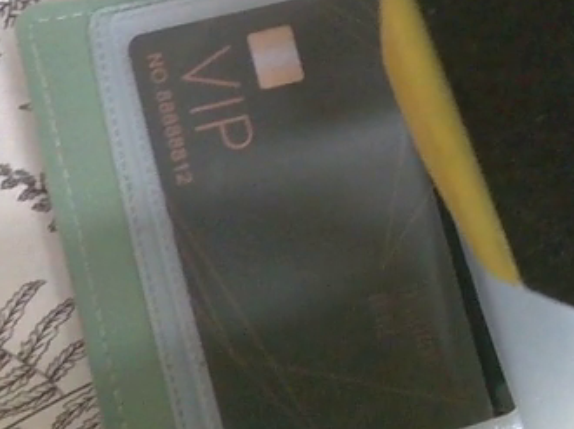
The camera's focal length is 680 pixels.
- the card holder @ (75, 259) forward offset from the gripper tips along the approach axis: 0.03 metres
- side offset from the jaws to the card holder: Left: 0.04 metres
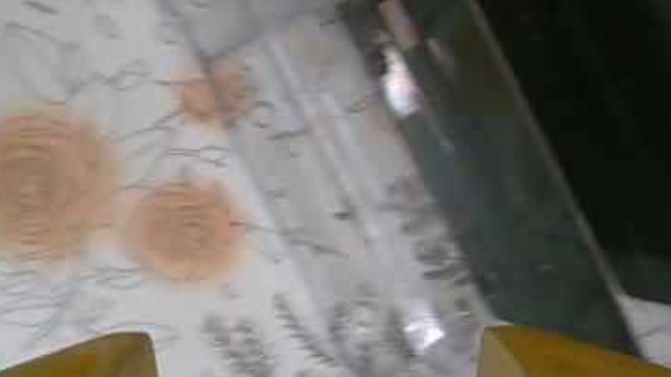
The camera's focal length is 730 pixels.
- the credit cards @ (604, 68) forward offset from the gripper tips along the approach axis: 0.05 metres
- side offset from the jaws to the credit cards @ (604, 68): Right: 0.05 metres
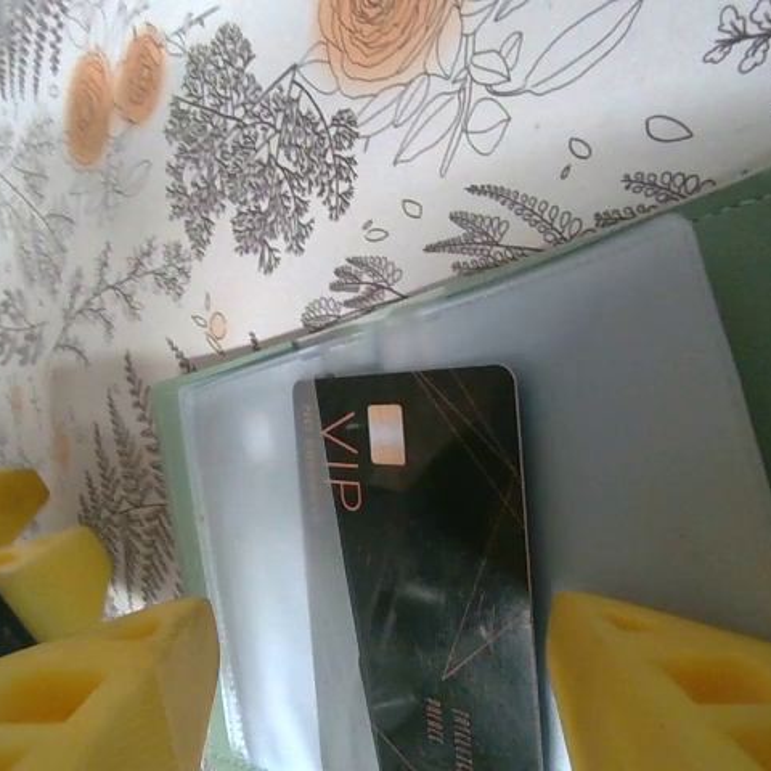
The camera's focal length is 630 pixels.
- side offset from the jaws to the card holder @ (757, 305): Right: 0.05 metres
